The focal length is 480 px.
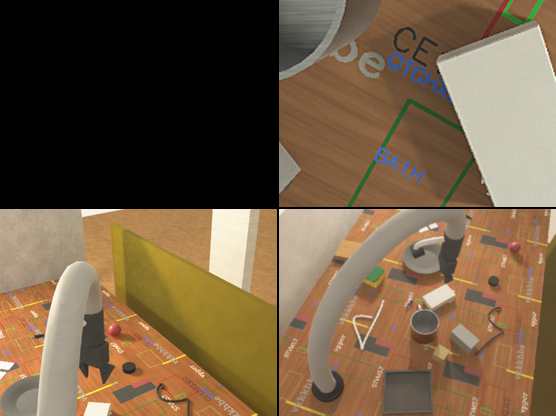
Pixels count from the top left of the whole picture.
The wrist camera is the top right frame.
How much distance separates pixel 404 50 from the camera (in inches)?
11.05

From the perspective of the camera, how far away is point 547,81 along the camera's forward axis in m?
0.251

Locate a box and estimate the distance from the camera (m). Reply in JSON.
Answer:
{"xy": [515, 122], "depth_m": 0.260}

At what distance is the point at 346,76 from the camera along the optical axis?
29.0 cm

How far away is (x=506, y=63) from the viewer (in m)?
0.252

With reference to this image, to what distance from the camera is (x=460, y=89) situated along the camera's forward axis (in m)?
0.259

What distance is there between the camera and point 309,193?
0.314 metres

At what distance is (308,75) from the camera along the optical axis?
0.960 feet

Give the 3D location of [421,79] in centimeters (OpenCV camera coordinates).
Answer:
(0.3, -1.4, 28.4)

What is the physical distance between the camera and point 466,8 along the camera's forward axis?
0.270 metres
